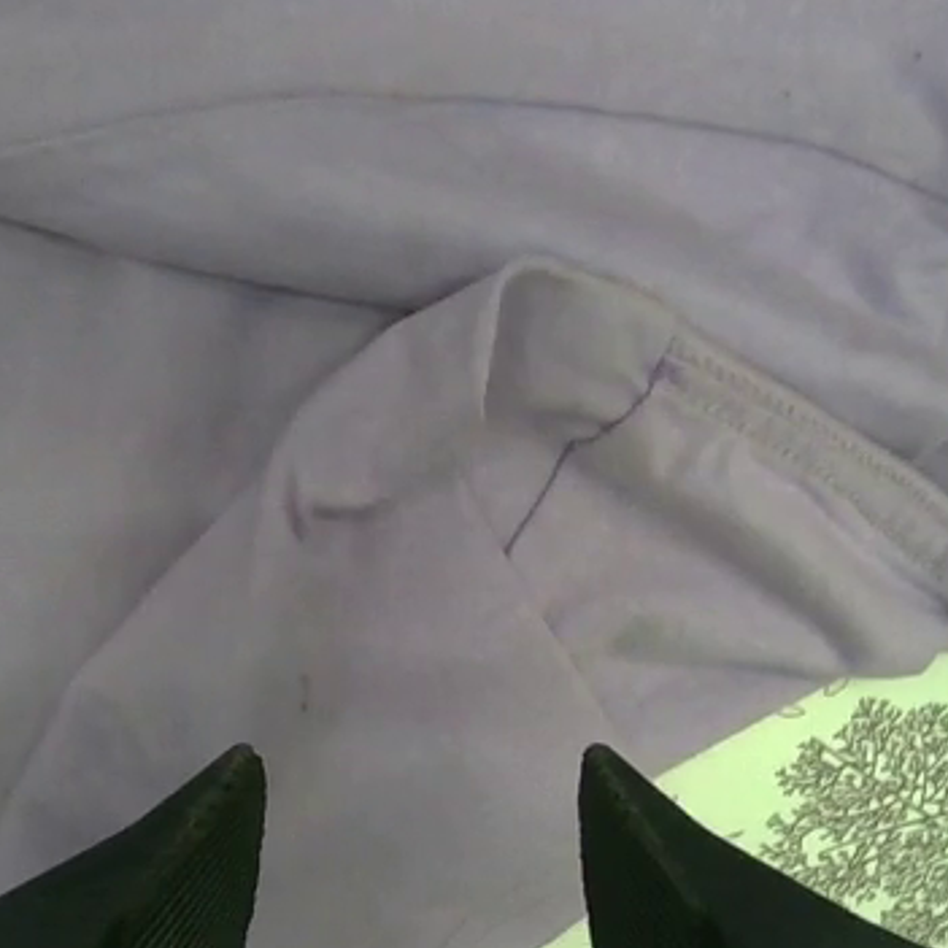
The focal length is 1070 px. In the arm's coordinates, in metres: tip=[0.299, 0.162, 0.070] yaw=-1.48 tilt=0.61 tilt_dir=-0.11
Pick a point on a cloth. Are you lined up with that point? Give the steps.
Cloth: pixel (417, 384)
Going straight down, the gripper lands at: (381, 654)
Offset right in the image ≈ 0.006 m
Offset up in the image ≈ 0.050 m
Image right, in the arm's axes = (cos(yaw), sin(yaw)) = (cos(-1.48), sin(-1.48)) = (0.091, -0.996)
Image up, in the arm's axes = (-sin(yaw), cos(yaw)) = (0.996, 0.091)
Move = offset right · image right + offset up · image up = 0.006 · (0.091, -0.996) + 0.050 · (0.996, 0.091) = (0.050, -0.001) m
Goal = tip + move = (0.299, 0.162) + (0.050, -0.001) = (0.349, 0.161) m
Length of the move = √(0.050² + (-0.001)²) = 0.050 m
Lined up (within 0.02 m)? 0.050 ≥ 0.02, so no
